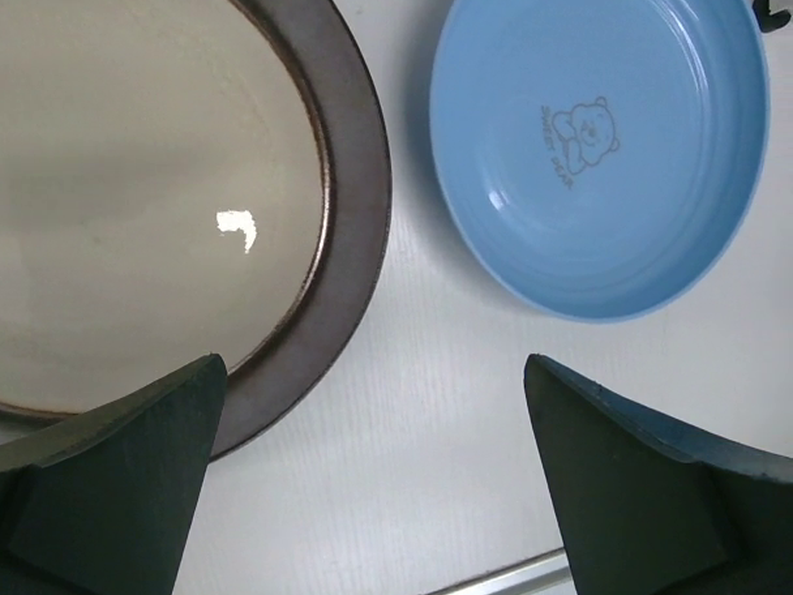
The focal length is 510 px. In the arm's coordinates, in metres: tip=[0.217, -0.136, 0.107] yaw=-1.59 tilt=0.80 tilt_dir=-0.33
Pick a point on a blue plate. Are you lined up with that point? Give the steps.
Blue plate: at (600, 112)
Where the gripper would land if lowered vertically: (328, 327)
Error right in the picture ≈ 0.155 m
Error up in the picture ≈ 0.102 m
Picture right, in the arm's axes = (cos(yaw), sin(yaw)) = (cos(-1.59), sin(-1.59)) = (-0.019, -1.000)
Picture up, in the arm's axes = (-sin(yaw), cos(yaw)) = (1.000, -0.019)
Move = error right × picture right + error up × picture up = 0.155 × (-0.019, -1.000) + 0.102 × (1.000, -0.019) = (0.099, -0.157) m
Goal = tip + move = (0.217, -0.136) + (0.099, -0.157) = (0.316, -0.293) m
Length of the move = √(0.099² + (-0.157)²) = 0.186 m
Lined up (within 0.02 m)? 0.186 ≥ 0.02, so no
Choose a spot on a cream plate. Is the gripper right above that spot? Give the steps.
Cream plate: at (142, 197)
Where the gripper would land if lowered vertically: (328, 327)
Error right in the picture ≈ -0.070 m
Error up in the picture ≈ 0.053 m
Picture right, in the arm's axes = (cos(yaw), sin(yaw)) = (cos(-1.59), sin(-1.59)) = (-0.019, -1.000)
Picture up, in the arm's axes = (-sin(yaw), cos(yaw)) = (1.000, -0.019)
Move = error right × picture right + error up × picture up = -0.070 × (-0.019, -1.000) + 0.053 × (1.000, -0.019) = (0.054, 0.069) m
Goal = tip + move = (0.217, -0.136) + (0.054, 0.069) = (0.271, -0.067) m
Length of the move = √(0.054² + 0.069²) = 0.088 m
Lined up (within 0.02 m)? 0.088 ≥ 0.02, so no
